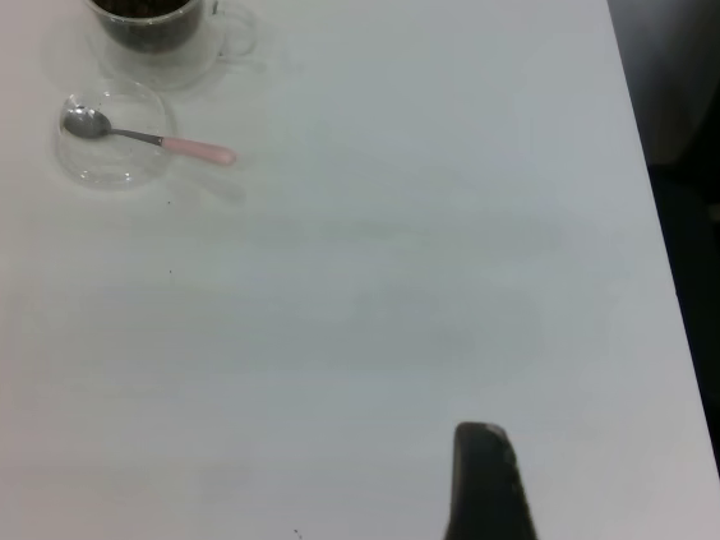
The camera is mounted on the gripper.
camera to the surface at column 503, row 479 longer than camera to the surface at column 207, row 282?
No
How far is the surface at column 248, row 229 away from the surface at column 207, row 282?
4.8 cm
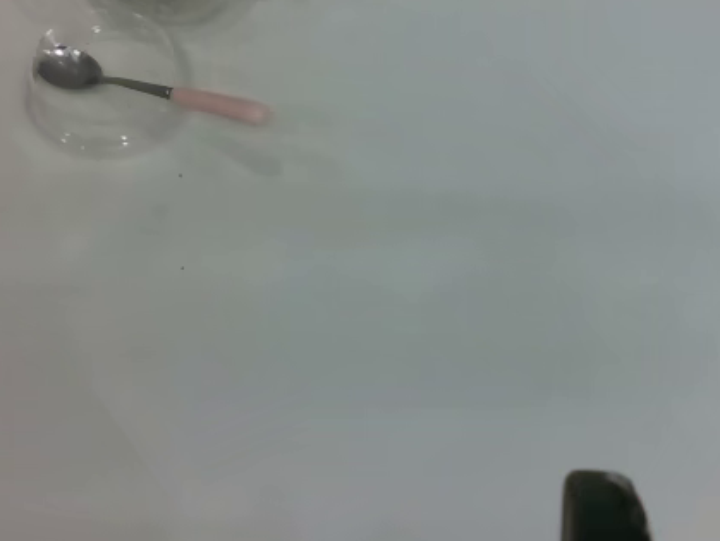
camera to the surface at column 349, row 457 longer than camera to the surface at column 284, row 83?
No
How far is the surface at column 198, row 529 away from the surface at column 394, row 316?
13.1 cm
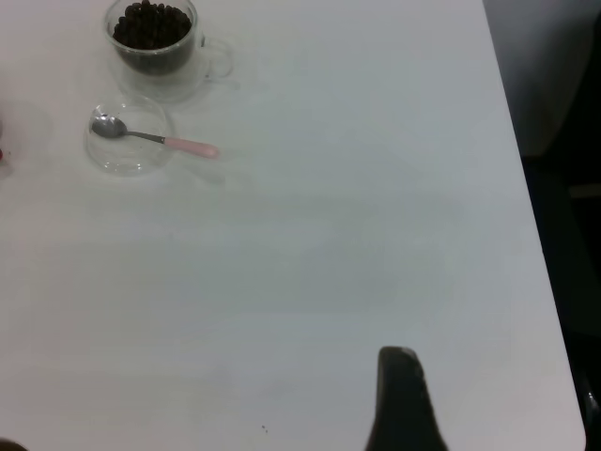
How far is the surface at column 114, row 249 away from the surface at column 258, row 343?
15.3 cm
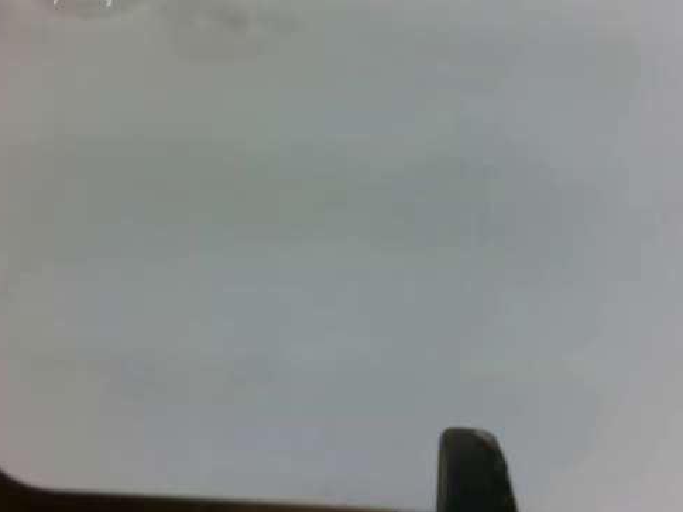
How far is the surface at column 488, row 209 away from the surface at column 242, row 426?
17.8 cm
